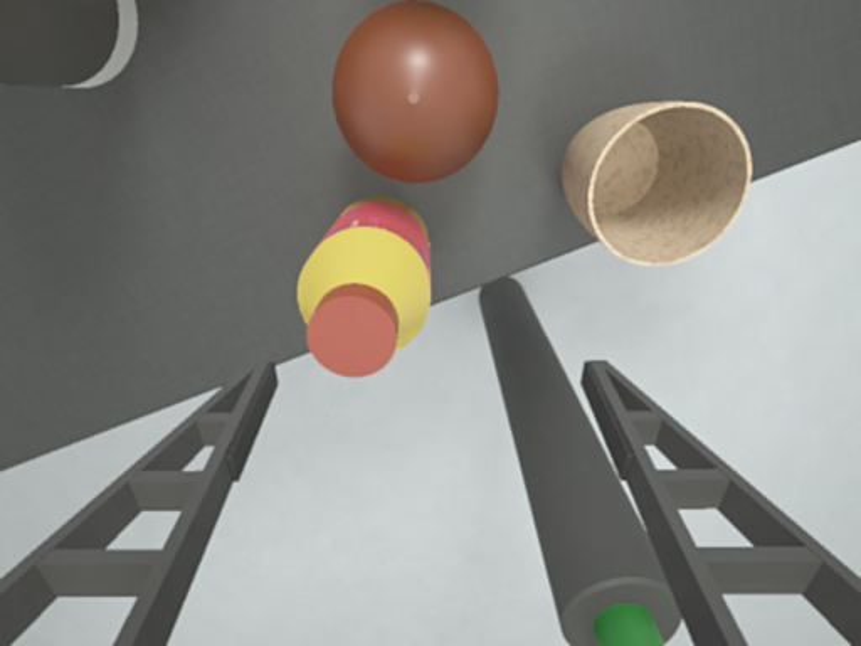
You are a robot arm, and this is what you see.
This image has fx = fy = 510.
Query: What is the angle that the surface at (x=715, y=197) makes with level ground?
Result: 89 degrees
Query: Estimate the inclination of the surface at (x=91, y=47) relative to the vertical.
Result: 0 degrees
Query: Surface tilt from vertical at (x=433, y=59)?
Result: 66 degrees
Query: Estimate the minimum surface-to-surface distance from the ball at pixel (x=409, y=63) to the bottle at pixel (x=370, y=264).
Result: 1.5 cm
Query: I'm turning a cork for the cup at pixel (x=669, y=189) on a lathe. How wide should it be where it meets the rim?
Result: 5.8 cm
